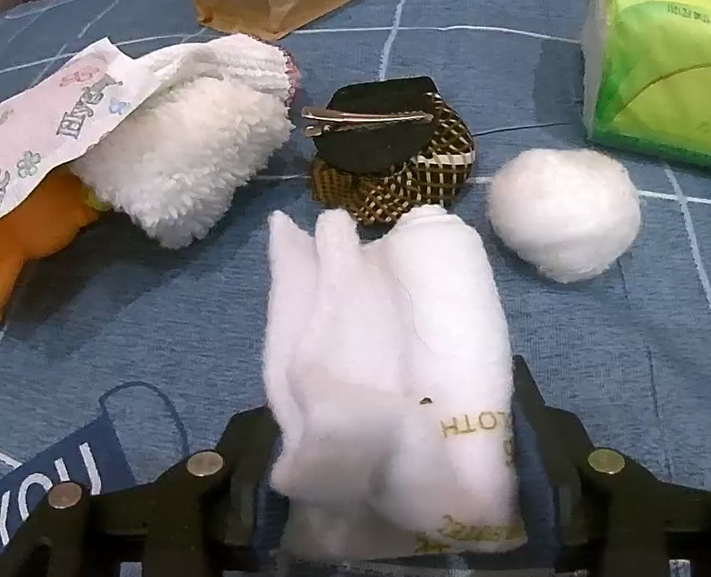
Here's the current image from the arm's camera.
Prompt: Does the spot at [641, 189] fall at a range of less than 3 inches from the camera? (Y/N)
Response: N

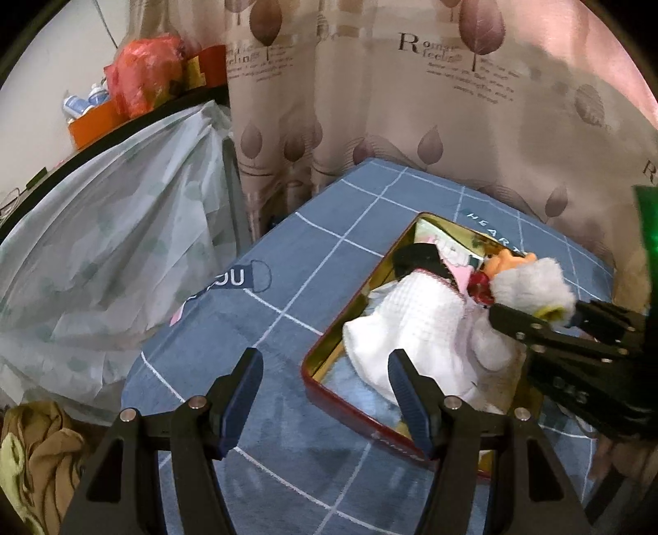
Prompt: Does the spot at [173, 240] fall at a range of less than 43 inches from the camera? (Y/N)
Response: Y

